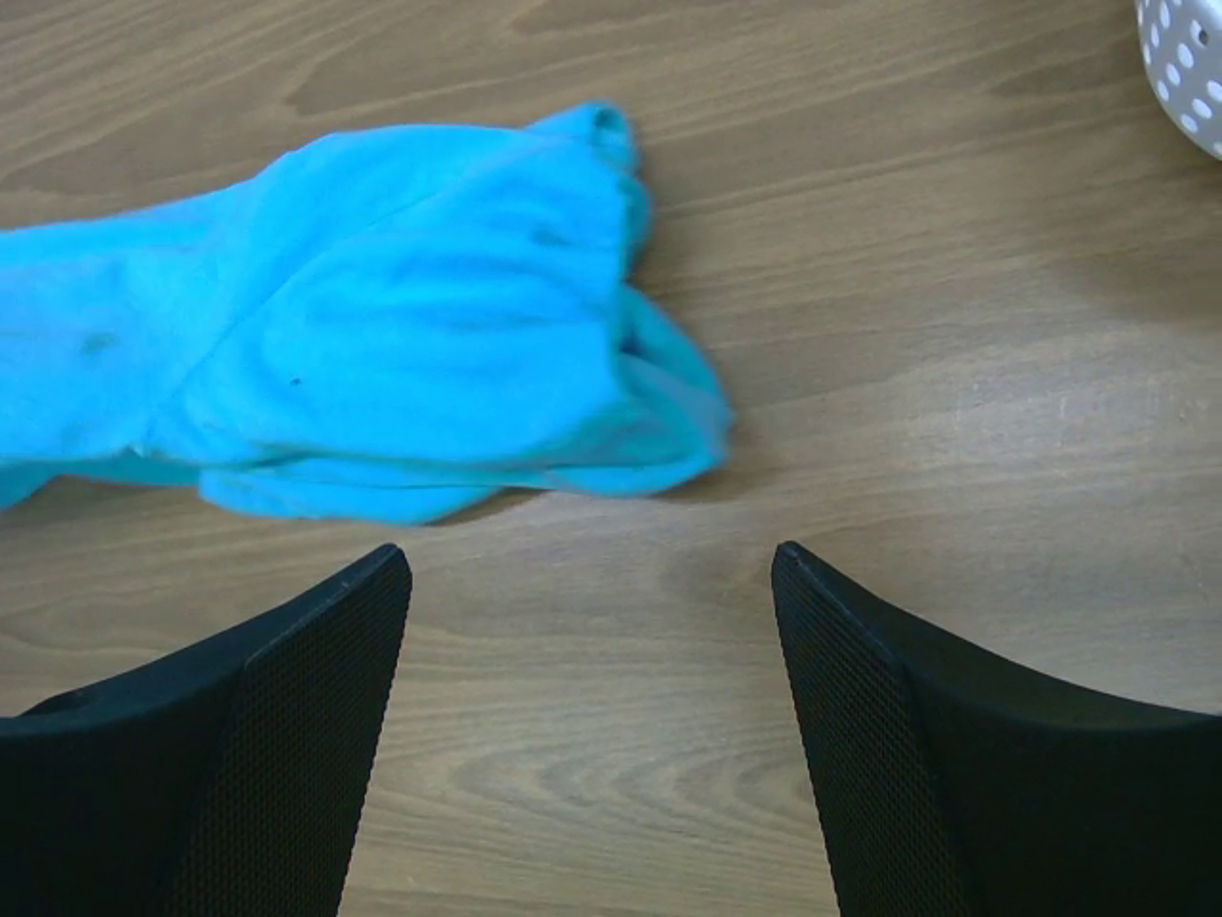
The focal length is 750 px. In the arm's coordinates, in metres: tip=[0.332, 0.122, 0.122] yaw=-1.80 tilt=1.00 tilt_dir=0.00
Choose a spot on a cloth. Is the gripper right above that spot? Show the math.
Cloth: pixel (388, 329)
Where the gripper would land: (708, 547)
Error right in the image ~ -0.093 m
Error up in the image ~ 0.071 m
Image right, in the arm's axes = (cos(yaw), sin(yaw)) = (cos(-1.80), sin(-1.80)) = (-0.227, -0.974)
Image up, in the arm's axes = (-sin(yaw), cos(yaw)) = (0.974, -0.227)
Move = error right * image right + error up * image up = -0.093 * (-0.227, -0.974) + 0.071 * (0.974, -0.227) = (0.090, 0.074) m
New position = tip + move = (0.332, 0.122) + (0.090, 0.074) = (0.422, 0.196) m
Distance to move = sqrt(0.090**2 + 0.074**2) = 0.117 m
Lined up (within 0.02 m)? 0.117 >= 0.02, so no
